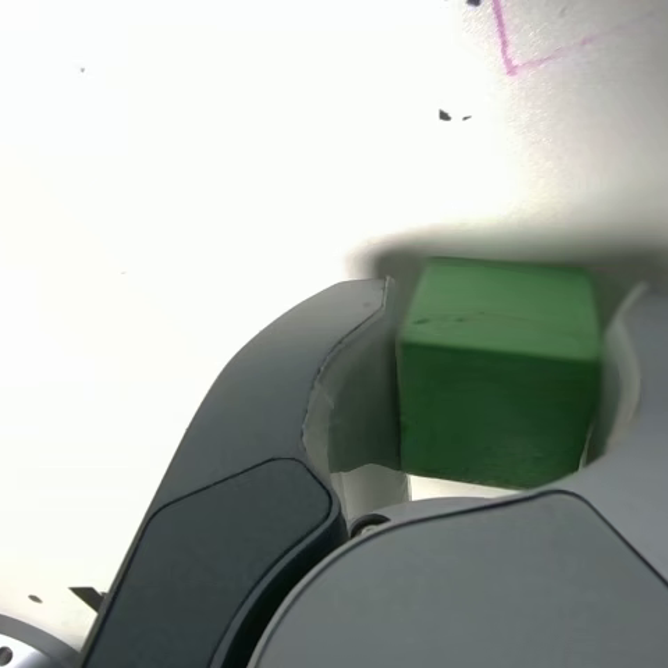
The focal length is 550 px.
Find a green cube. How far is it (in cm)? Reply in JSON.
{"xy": [498, 337], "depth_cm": 10.6}
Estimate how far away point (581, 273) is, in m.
0.13
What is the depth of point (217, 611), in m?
0.06
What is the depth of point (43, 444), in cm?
23.1
